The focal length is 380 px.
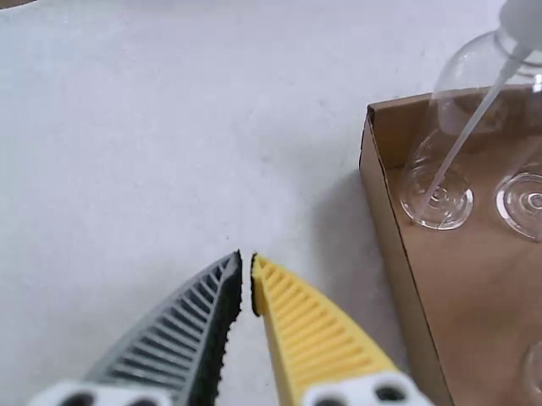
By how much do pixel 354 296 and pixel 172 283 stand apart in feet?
0.28

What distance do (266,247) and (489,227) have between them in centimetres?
10.6

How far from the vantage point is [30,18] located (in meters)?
0.26

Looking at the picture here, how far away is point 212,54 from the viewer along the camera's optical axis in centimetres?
23.6

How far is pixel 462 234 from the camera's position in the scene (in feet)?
0.60

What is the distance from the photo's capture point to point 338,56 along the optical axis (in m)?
0.23

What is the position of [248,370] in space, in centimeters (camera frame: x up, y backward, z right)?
(-7.3, -16.3, -0.6)

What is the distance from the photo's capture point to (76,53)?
0.24 meters

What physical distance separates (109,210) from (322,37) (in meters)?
0.16

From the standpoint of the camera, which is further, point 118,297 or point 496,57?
point 118,297

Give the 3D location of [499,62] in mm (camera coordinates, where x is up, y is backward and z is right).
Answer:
(42, -117, 72)

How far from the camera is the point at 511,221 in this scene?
7.23 inches

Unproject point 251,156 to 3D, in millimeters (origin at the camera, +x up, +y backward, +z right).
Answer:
(23, -206, -6)

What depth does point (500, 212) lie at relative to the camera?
18.5 centimetres

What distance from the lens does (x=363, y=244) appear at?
182 millimetres

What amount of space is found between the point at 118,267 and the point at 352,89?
0.16 meters

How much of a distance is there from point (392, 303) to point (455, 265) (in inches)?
1.41

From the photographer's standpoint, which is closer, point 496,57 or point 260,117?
point 496,57

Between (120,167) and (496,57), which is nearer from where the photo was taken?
(496,57)

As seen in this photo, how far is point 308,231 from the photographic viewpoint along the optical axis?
0.612 ft

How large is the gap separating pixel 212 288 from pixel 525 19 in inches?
4.44
